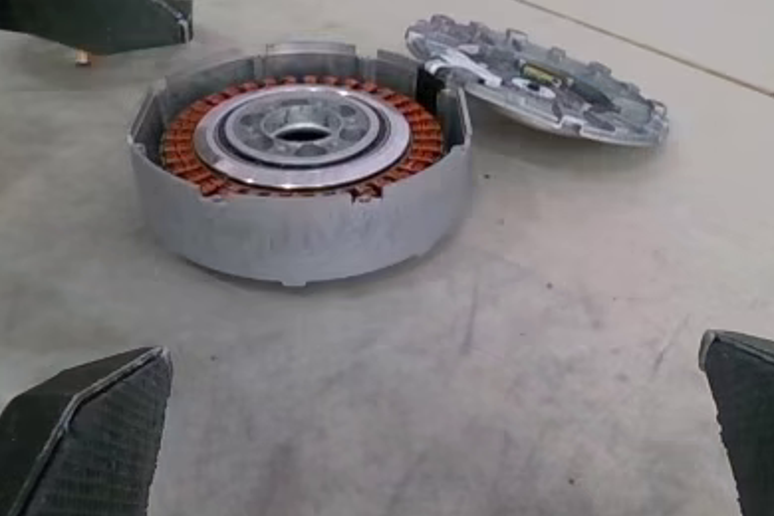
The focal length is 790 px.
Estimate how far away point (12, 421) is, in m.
0.073
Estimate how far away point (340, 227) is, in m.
0.177
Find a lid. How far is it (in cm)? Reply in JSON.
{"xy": [536, 70], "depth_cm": 23.9}
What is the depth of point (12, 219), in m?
0.202
